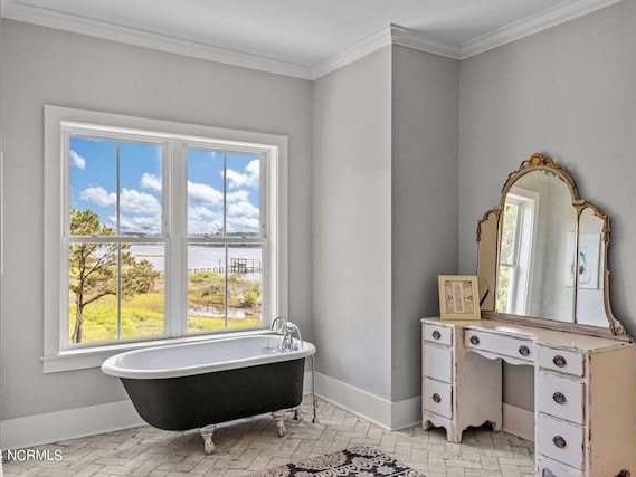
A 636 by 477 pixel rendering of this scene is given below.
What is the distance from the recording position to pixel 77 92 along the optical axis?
3.58m

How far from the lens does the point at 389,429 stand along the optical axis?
147 inches

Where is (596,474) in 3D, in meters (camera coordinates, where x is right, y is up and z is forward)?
(1.42, -1.20, 2.72)

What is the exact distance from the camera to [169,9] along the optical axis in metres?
3.42

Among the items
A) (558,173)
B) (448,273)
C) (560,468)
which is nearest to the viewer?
(560,468)

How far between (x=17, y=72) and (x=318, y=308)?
2.78 metres

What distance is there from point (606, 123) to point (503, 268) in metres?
1.12

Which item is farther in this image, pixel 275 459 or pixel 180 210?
pixel 180 210

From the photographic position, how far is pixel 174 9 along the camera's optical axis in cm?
342

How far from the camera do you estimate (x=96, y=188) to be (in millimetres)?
3784

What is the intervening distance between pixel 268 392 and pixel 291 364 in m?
0.23

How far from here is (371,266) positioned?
3962mm

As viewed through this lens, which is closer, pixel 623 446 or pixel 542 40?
pixel 623 446

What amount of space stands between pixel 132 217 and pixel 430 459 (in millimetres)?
2621

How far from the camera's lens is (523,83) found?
3621 mm

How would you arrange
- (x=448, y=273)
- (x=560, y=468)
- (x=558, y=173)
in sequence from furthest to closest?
(x=448, y=273) → (x=558, y=173) → (x=560, y=468)

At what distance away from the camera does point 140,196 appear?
3951 mm

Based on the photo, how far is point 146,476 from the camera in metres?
3.02

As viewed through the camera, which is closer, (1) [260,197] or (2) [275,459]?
(2) [275,459]

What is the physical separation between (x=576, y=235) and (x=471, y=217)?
2.93 feet

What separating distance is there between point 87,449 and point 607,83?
3.87 metres

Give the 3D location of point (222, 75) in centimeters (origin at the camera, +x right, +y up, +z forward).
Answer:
(-74, 127, 416)

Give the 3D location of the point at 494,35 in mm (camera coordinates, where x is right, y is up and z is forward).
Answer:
(1244, 1433, 3768)
